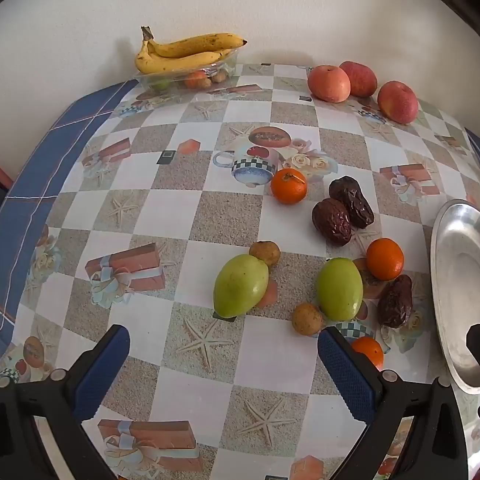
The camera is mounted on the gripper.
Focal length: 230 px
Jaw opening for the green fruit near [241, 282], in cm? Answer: About 3.7 cm across.
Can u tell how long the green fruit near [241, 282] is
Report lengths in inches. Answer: Around 2.1 in, longest side.
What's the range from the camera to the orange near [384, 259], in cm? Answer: It's about 15.9 cm away.
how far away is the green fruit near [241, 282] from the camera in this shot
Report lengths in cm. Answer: The green fruit near [241, 282] sits about 16.3 cm away.
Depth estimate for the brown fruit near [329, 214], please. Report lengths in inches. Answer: Approximately 7.1 in.
